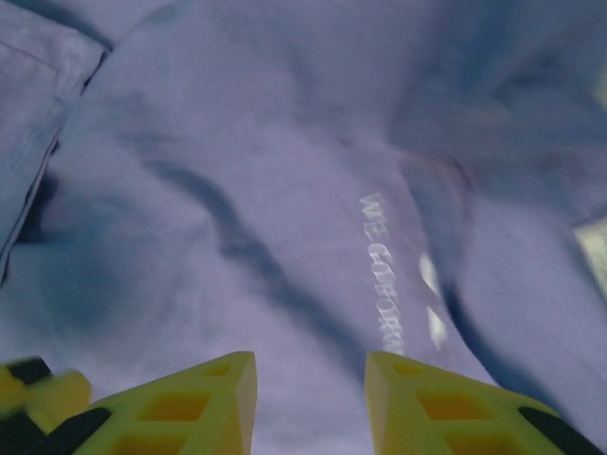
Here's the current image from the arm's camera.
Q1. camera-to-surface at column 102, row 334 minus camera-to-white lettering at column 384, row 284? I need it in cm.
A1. 5.2cm

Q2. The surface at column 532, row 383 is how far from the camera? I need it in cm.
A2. 16.4cm

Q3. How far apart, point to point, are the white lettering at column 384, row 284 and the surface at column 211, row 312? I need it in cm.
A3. 9.7cm

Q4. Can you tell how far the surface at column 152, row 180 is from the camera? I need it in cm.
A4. 20.8cm

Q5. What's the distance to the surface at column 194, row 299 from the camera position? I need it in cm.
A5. 20.9cm

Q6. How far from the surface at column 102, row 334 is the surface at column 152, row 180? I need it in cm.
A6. 10.4cm

